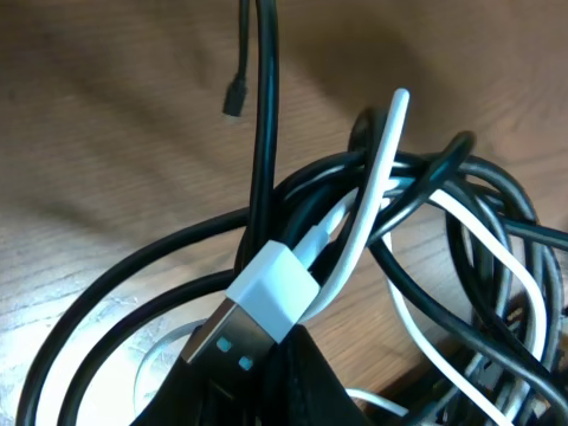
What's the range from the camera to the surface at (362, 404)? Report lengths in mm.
Roughly 369 mm from the viewpoint.

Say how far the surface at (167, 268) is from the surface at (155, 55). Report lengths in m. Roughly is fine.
About 0.14 m, straight-line.

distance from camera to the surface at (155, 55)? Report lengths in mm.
Approximately 243 mm.

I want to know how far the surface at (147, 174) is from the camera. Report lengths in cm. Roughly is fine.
Estimated at 25 cm.

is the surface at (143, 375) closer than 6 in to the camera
no

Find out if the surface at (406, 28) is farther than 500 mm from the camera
no

